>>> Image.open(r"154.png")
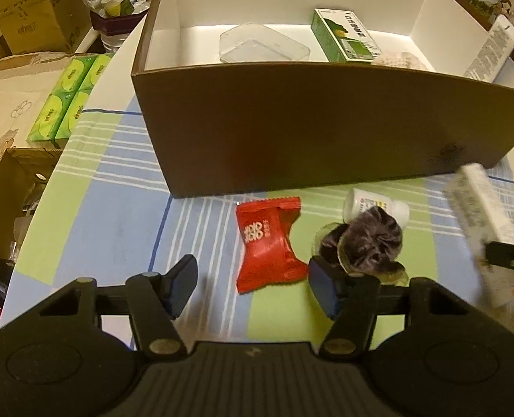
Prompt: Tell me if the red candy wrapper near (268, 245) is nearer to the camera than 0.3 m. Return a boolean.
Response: true

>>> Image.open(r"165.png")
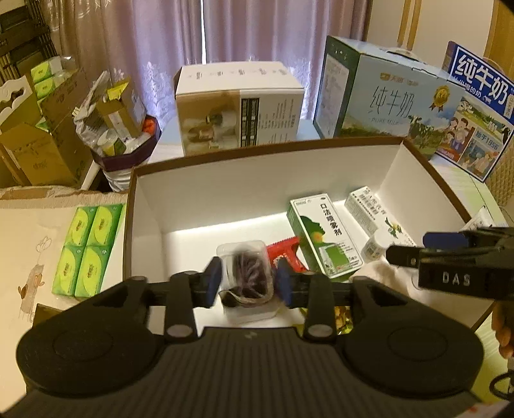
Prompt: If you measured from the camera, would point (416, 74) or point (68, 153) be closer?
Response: point (416, 74)

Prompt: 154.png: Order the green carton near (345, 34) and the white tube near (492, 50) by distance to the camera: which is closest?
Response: white tube

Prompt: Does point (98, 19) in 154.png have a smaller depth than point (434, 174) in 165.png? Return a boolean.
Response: false

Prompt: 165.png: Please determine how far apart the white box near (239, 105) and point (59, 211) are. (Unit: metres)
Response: 0.77

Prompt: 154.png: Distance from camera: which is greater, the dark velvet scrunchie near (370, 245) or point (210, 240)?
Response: point (210, 240)

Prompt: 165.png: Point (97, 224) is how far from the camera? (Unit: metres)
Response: 0.52

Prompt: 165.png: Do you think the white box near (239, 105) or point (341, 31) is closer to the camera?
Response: white box near (239, 105)

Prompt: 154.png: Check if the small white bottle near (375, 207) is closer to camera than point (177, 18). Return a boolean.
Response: true

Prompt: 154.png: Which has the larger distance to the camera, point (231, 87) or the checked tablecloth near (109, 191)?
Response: checked tablecloth near (109, 191)

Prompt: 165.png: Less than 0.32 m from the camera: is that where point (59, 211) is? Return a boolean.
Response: false

